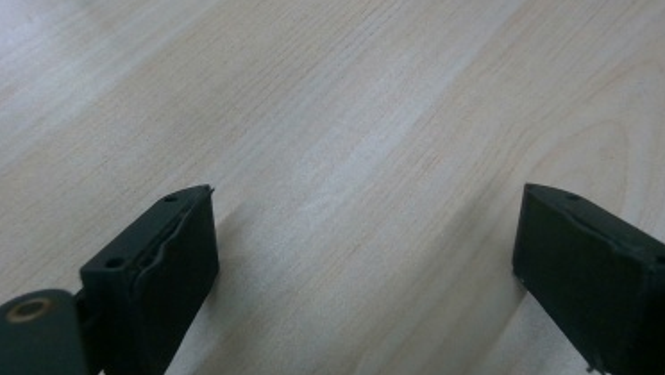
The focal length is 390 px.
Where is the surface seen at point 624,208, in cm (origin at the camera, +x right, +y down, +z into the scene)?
(8.7, 0.6, 11.4)

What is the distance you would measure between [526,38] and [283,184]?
103 mm

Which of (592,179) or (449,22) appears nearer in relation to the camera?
(592,179)

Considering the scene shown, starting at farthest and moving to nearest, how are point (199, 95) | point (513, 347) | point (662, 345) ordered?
point (199, 95), point (513, 347), point (662, 345)

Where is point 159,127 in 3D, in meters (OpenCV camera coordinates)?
(-0.054, -0.019, 0.120)

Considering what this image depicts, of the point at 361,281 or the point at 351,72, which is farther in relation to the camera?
the point at 351,72

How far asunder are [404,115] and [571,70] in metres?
0.063

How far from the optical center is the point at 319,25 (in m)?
0.138

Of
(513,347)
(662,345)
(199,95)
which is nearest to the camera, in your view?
(662,345)

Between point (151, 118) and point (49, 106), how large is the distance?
0.034 meters

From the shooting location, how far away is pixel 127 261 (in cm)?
6.2

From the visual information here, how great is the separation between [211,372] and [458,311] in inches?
2.53

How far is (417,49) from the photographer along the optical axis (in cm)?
13.5

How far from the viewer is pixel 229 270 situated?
10.5 cm

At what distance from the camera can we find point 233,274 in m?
0.105

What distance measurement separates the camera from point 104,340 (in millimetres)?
63

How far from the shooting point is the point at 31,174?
0.113 m

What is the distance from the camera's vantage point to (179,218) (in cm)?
7.7

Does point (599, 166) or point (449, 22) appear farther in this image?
point (449, 22)

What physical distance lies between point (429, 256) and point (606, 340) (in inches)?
1.81

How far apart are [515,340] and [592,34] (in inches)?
4.49

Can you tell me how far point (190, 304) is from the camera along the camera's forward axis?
0.258 feet

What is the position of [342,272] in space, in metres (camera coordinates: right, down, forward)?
(0.003, 0.023, 0.105)
